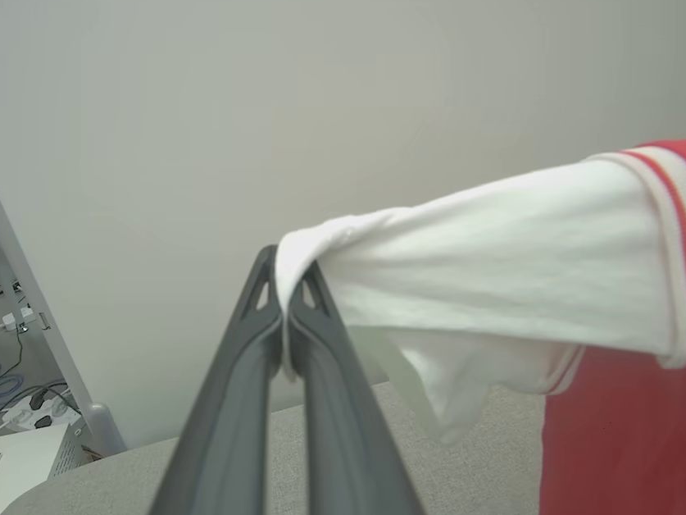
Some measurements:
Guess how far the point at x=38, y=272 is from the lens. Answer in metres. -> around 0.558 metres
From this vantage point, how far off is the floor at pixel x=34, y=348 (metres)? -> around 1.241 metres
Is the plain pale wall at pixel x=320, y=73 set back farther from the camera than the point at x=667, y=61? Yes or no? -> no
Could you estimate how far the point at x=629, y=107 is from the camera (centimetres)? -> around 68.0 centimetres
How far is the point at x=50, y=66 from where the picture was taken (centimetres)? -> around 42.4 centimetres
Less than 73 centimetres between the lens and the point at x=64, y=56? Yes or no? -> yes
